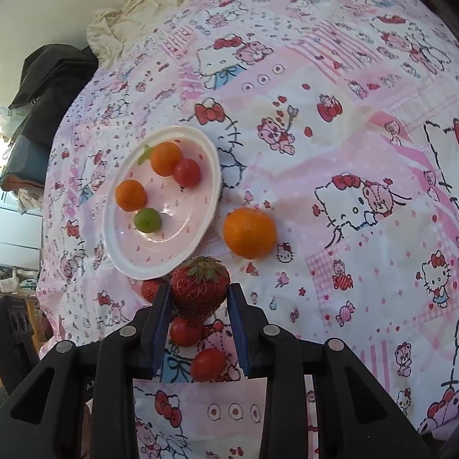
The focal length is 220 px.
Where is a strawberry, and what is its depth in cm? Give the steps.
Location: (201, 281)
Edge pixels: (182, 263), (215, 310)
Size in the image = √((215 − 182)² + (310 − 263)²) = 57 px
Actual size ≈ 3.1 cm
Distance = focal length × actual size ÷ size in the image = 220 × 3.1 ÷ 57 = 12.0 cm
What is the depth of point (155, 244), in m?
0.27
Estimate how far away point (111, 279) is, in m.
0.29
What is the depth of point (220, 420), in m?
0.14
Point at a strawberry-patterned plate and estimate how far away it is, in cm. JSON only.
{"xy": [140, 255], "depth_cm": 27.1}
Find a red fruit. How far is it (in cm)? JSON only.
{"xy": [209, 362], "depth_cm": 16.3}
